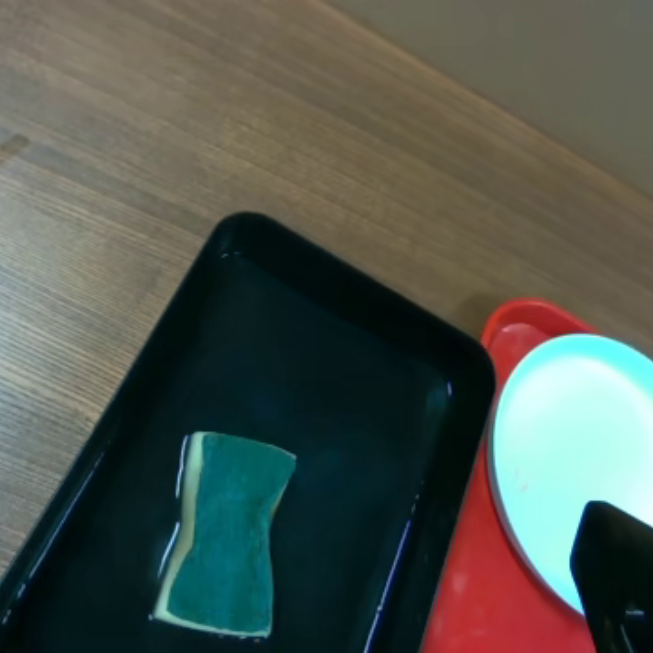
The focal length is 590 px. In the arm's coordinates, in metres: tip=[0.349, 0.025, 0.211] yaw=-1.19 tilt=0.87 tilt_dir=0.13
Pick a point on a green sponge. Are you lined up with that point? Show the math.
Green sponge: at (214, 599)
Spot straight below the gripper: (148, 552)
Offset right in the image ≈ 0.030 m
Offset up in the image ≈ -0.020 m
Image right, in the arm's axes = (cos(yaw), sin(yaw)) = (cos(-1.19), sin(-1.19)) = (0.372, -0.928)
Image up, in the arm's axes = (-sin(yaw), cos(yaw)) = (0.928, 0.372)
Move = offset right * image right + offset up * image up = 0.030 * (0.372, -0.928) + (-0.020) * (0.928, 0.372) = (-0.007, -0.035) m
Goal = tip + move = (0.349, 0.025) + (-0.007, -0.035) = (0.342, -0.010) m
Length of the move = sqrt((-0.007)^2 + (-0.035)^2) = 0.036 m
Lined up (within 0.02 m)? 0.036 >= 0.02, so no
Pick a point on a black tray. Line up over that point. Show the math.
Black tray: at (294, 360)
Spot straight below the gripper: (148, 552)
Offset right in the image ≈ 0.076 m
Offset up in the image ≈ 0.109 m
Image right, in the arm's axes = (cos(yaw), sin(yaw)) = (cos(-1.19), sin(-1.19)) = (0.372, -0.928)
Image up, in the arm's axes = (-sin(yaw), cos(yaw)) = (0.928, 0.372)
Move = offset right * image right + offset up * image up = 0.076 * (0.372, -0.928) + 0.109 * (0.928, 0.372) = (0.129, -0.030) m
Goal = tip + move = (0.349, 0.025) + (0.129, -0.030) = (0.478, -0.005) m
Length of the move = sqrt(0.129^2 + (-0.030)^2) = 0.132 m
Lined up already (within 0.02 m)? 0.132 >= 0.02, so no
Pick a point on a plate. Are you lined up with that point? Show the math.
Plate: at (601, 438)
Spot straight below the gripper: (148, 552)
Offset right in the image ≈ 0.296 m
Offset up in the image ≈ 0.077 m
Image right, in the arm's axes = (cos(yaw), sin(yaw)) = (cos(-1.19), sin(-1.19)) = (0.372, -0.928)
Image up, in the arm's axes = (-sin(yaw), cos(yaw)) = (0.928, 0.372)
Move = offset right * image right + offset up * image up = 0.296 * (0.372, -0.928) + 0.077 * (0.928, 0.372) = (0.182, -0.246) m
Goal = tip + move = (0.349, 0.025) + (0.182, -0.246) = (0.531, -0.221) m
Length of the move = sqrt(0.182^2 + (-0.246)^2) = 0.306 m
Lined up (within 0.02 m)? 0.306 >= 0.02, so no
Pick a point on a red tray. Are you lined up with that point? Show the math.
Red tray: at (501, 615)
Spot straight below the gripper: (148, 552)
Offset right in the image ≈ 0.204 m
Offset up in the image ≈ -0.032 m
Image right, in the arm's axes = (cos(yaw), sin(yaw)) = (cos(-1.19), sin(-1.19)) = (0.372, -0.928)
Image up, in the arm's axes = (-sin(yaw), cos(yaw)) = (0.928, 0.372)
Move = offset right * image right + offset up * image up = 0.204 * (0.372, -0.928) + (-0.032) * (0.928, 0.372) = (0.046, -0.201) m
Goal = tip + move = (0.349, 0.025) + (0.046, -0.201) = (0.395, -0.176) m
Length of the move = sqrt(0.046^2 + (-0.201)^2) = 0.206 m
Lined up (within 0.02 m)? 0.206 >= 0.02, so no
